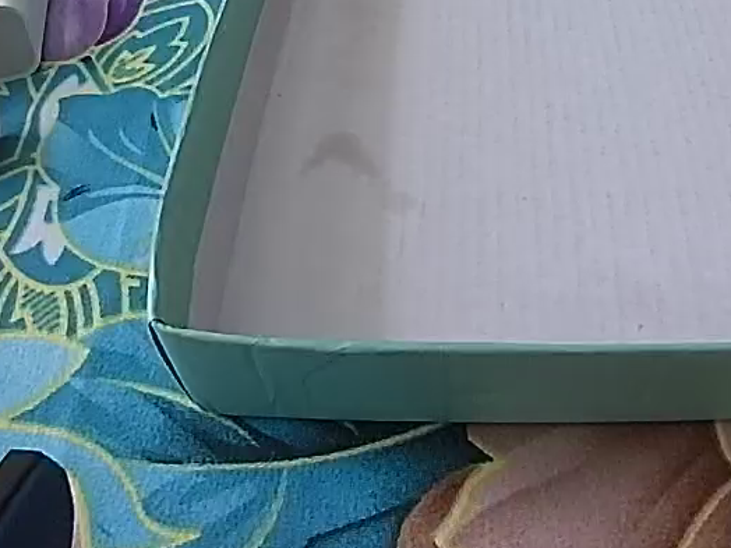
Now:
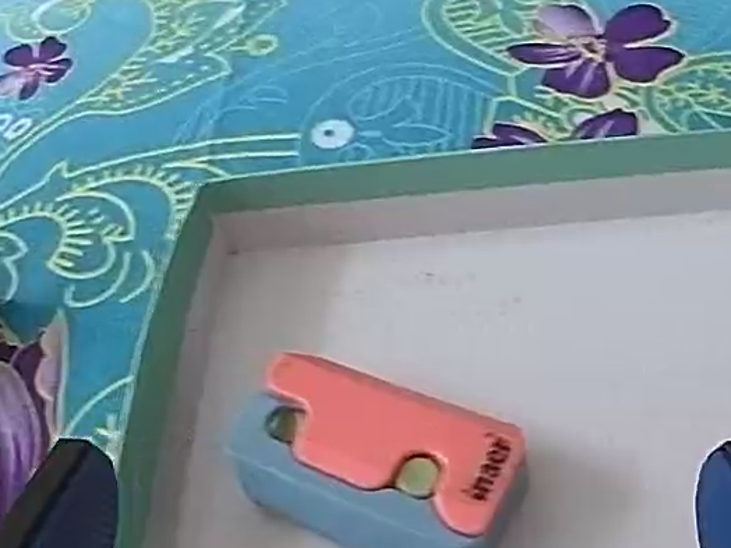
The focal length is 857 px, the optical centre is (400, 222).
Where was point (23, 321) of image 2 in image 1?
out of view
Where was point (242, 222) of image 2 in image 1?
out of view
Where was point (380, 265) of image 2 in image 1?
out of view
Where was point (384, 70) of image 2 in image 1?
out of view
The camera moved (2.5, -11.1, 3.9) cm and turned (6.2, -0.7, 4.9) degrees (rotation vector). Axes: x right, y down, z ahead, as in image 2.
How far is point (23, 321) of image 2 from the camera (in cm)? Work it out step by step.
In image 1: out of view, so can't triangulate
Depth by eye: about 26.9 cm
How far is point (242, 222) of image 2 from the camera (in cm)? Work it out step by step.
In image 1: out of view, so can't triangulate
Depth by eye: about 26.4 cm
